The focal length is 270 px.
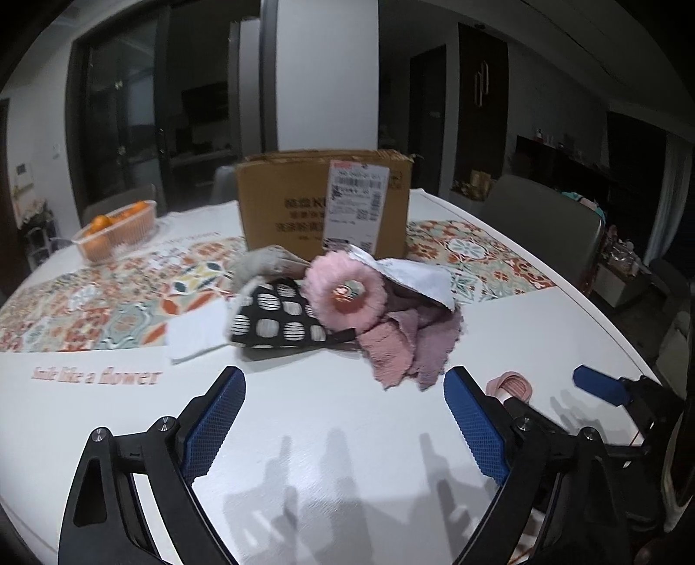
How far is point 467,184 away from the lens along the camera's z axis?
2.289 metres

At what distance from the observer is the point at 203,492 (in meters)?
0.129

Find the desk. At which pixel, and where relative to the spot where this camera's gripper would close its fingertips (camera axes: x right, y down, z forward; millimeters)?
(329, 417), offset (-11, 59, 60)

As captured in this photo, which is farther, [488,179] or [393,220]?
[488,179]

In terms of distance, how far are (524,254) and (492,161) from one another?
265.6 cm

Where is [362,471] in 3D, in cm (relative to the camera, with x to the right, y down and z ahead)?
(1.2, 12.0, 15.4)

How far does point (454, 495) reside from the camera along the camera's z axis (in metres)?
0.133

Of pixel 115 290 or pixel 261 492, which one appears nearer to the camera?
pixel 261 492

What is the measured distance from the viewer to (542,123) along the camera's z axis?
2.053 m

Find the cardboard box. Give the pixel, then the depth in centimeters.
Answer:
(319, 204), 33.5 centimeters

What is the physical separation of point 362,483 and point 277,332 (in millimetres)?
140

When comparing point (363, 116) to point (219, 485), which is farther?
point (363, 116)

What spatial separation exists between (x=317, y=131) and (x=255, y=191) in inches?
50.37

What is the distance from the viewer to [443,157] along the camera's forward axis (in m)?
2.511

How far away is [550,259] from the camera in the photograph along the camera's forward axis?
0.434 metres

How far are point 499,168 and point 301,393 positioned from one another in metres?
3.173

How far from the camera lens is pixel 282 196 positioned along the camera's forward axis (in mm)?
328

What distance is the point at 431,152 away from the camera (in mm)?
2760

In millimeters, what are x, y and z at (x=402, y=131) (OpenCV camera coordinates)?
(806, -2297, 3185)
